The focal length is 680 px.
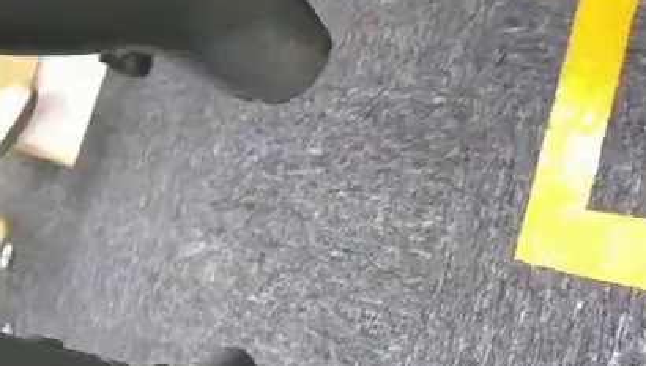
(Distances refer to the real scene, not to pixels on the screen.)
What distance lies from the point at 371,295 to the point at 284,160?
0.252m

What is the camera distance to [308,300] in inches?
32.60

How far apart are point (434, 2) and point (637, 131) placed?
311 millimetres

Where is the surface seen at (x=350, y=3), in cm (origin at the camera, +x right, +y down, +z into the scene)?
(3.7, -23.9, 92.9)

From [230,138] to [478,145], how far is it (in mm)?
422

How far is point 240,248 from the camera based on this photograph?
37.04 inches

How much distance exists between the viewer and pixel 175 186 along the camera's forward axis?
1.082m

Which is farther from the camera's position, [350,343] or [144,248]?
[144,248]

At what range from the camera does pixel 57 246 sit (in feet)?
4.187

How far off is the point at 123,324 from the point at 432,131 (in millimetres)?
599

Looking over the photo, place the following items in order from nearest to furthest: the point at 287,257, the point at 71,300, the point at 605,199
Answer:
the point at 605,199
the point at 287,257
the point at 71,300

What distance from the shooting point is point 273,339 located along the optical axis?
84.7 centimetres

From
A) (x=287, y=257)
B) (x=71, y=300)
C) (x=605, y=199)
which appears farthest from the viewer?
(x=71, y=300)

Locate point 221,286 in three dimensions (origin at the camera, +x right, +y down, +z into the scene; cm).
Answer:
(-14.1, 14.4, 94.3)

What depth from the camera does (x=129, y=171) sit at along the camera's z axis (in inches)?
46.60

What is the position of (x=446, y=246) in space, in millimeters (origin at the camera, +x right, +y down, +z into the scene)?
(131, 68, 722)

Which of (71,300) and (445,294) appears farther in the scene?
(71,300)

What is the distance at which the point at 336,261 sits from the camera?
0.816 metres

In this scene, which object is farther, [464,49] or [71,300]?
[71,300]

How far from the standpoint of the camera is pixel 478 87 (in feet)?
2.473

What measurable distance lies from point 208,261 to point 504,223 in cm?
46.0

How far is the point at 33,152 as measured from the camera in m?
1.443

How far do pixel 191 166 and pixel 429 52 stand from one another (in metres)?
0.435
